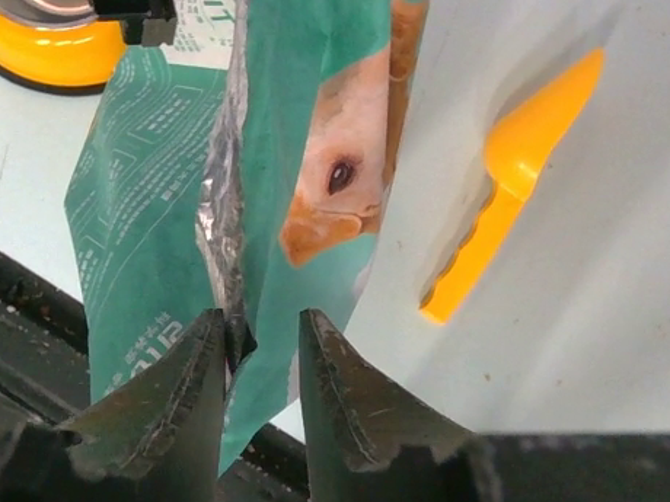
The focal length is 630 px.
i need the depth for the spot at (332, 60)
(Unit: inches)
7.7 in or so.
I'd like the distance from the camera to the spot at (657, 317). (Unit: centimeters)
Looks like 53.3 cm.
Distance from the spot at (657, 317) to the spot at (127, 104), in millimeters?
About 458 mm apart.
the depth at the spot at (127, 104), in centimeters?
About 25.3 cm.
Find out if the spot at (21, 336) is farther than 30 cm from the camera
yep
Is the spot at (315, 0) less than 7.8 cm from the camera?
nope
